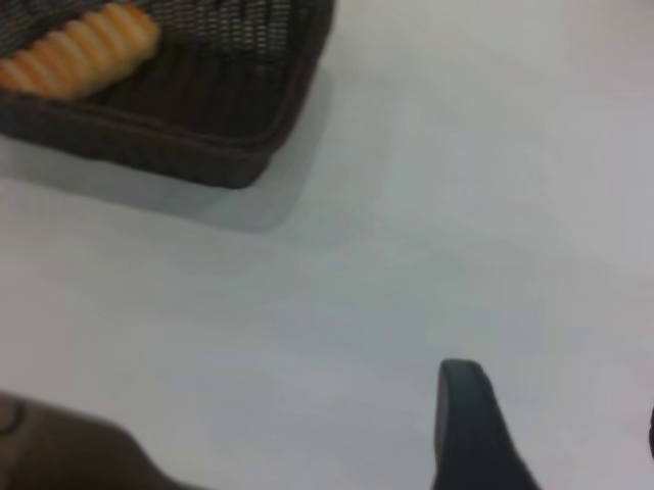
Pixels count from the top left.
Q: Between the basket at 220,123 and pixel 550,467, which is further from where the shot was taken?
A: The basket at 220,123
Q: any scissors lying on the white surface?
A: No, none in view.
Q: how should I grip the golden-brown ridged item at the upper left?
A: Close gently across its narrow side so you don't crush it.
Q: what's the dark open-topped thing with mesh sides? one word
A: Basket
